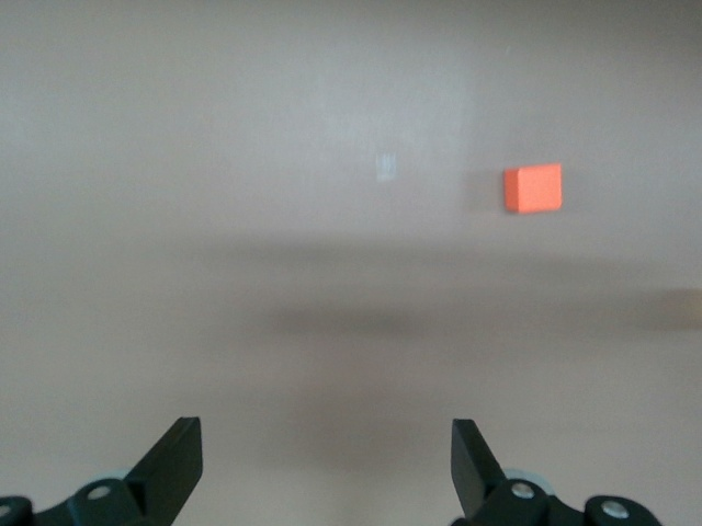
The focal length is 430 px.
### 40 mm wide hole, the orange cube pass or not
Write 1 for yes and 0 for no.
0

